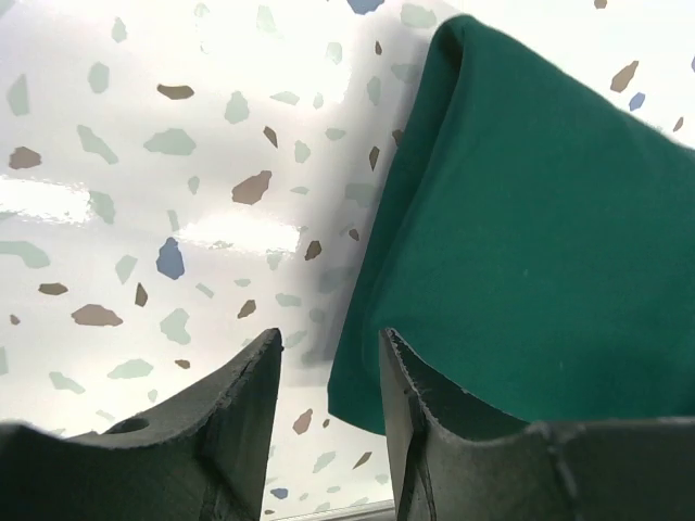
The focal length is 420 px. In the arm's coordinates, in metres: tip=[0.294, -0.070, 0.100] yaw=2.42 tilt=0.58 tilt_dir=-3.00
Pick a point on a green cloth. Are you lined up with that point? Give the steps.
Green cloth: at (529, 261)
Going straight down, the gripper lands at: (270, 246)
Error right in the image ≈ 0.129 m
Error up in the image ≈ -0.007 m
Image right, in the arm's axes = (cos(yaw), sin(yaw)) = (cos(2.42), sin(2.42)) = (-0.751, 0.661)
Image up, in the arm's axes = (-sin(yaw), cos(yaw)) = (-0.661, -0.751)
Move = error right × image right + error up × image up = 0.129 × (-0.751, 0.661) + (-0.007) × (-0.661, -0.751) = (-0.092, 0.091) m
Target = tip + move = (0.294, -0.070) + (-0.092, 0.091) = (0.202, 0.021) m
Length of the move = √((-0.092)² + 0.091²) = 0.129 m
Lined up (within 0.02 m)? 0.129 ≥ 0.02, so no
